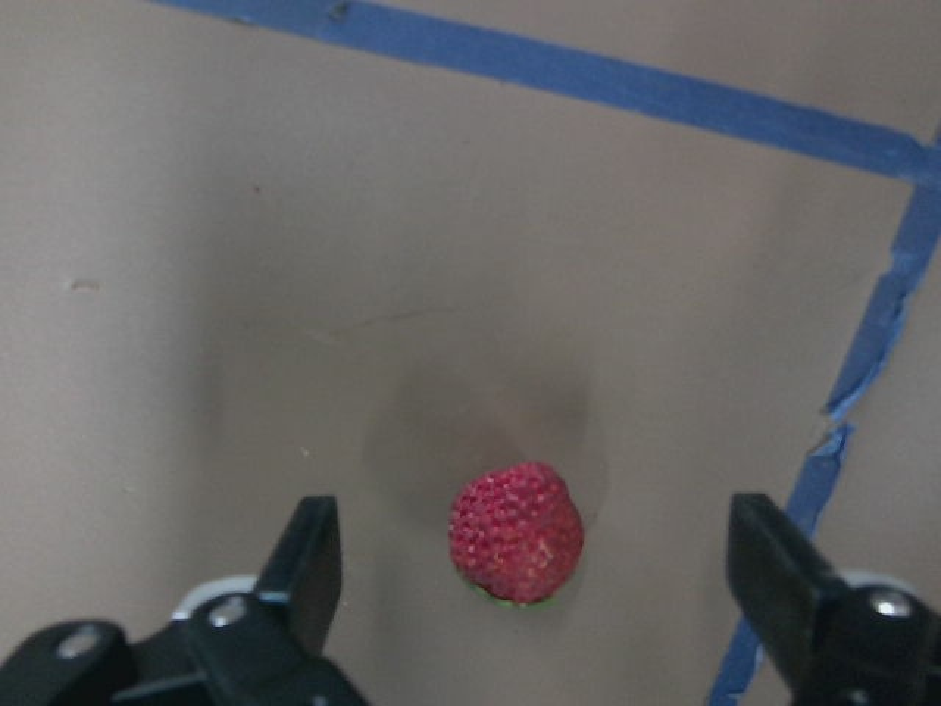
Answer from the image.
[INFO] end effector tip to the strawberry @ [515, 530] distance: 0.3 in
